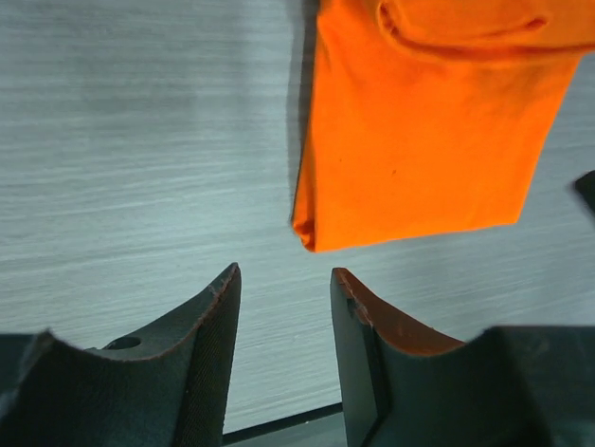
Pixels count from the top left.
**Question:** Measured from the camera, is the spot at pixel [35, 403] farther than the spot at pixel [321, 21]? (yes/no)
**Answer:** No.

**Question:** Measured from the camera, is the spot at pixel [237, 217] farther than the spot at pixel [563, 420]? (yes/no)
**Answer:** Yes.

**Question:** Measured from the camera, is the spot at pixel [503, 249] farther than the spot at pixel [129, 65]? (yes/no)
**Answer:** Yes.

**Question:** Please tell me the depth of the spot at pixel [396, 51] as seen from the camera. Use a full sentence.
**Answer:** The spot at pixel [396, 51] appears at a camera distance of 21.0 centimeters.

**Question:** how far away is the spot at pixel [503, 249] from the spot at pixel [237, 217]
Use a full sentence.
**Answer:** The spot at pixel [503, 249] lies at a distance from the spot at pixel [237, 217] of about 27.0 centimeters.

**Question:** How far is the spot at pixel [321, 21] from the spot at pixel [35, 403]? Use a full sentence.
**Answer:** From the spot at pixel [321, 21] to the spot at pixel [35, 403] it is 20.0 centimeters.

